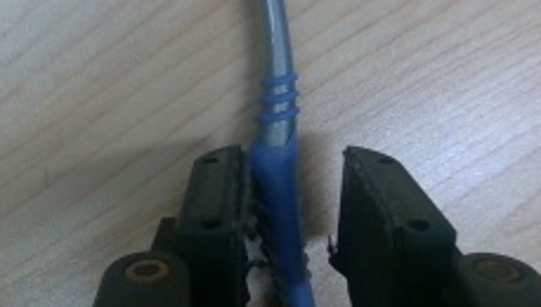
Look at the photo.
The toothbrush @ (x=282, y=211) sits 0.093 m from the camera.
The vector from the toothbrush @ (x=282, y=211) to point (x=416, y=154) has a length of 0.041 m.
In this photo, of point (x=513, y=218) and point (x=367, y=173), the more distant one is point (x=513, y=218).
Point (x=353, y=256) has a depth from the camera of 0.088 m.
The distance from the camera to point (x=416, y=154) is 0.118 m.
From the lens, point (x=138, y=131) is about 0.107 m away.
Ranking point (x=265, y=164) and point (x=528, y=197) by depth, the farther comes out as point (x=528, y=197).
